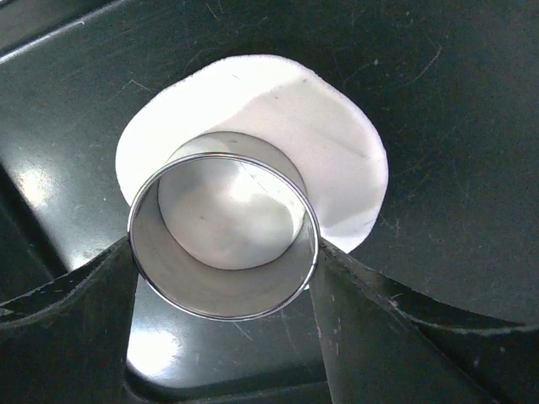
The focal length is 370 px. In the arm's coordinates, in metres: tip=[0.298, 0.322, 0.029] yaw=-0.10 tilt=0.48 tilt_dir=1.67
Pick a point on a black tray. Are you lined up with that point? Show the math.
Black tray: pixel (8, 87)
Where the gripper would land: (227, 227)
Error right in the image ≈ -0.092 m
Error up in the image ≈ 0.059 m
Image right, in the arm's axes = (cos(yaw), sin(yaw)) = (cos(-0.10), sin(-0.10)) = (0.995, -0.100)
Image up, in the arm's axes = (-sin(yaw), cos(yaw)) = (0.100, 0.995)
Move = error right × image right + error up × image up = -0.092 × (0.995, -0.100) + 0.059 × (0.100, 0.995) = (-0.086, 0.068) m
Goal = tip + move = (0.298, 0.322) + (-0.086, 0.068) = (0.212, 0.390) m
Distance to move = √((-0.086)² + 0.068²) = 0.110 m
Lined up (within 0.02 m)? 0.110 ≥ 0.02, so no
